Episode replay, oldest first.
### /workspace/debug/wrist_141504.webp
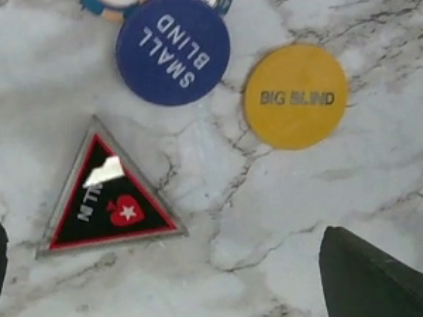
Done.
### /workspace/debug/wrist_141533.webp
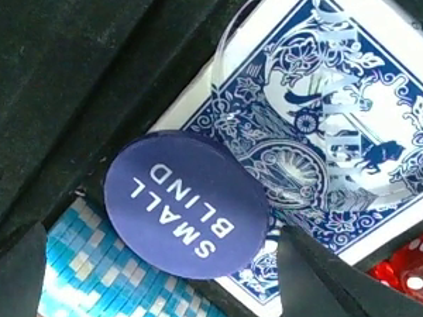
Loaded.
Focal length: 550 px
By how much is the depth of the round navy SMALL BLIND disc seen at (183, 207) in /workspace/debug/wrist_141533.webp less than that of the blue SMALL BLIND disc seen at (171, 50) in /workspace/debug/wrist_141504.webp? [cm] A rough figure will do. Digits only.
7
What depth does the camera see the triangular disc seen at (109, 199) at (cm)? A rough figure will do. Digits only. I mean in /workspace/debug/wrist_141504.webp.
24
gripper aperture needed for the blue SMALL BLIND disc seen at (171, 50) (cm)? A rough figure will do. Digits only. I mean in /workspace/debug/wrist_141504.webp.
5
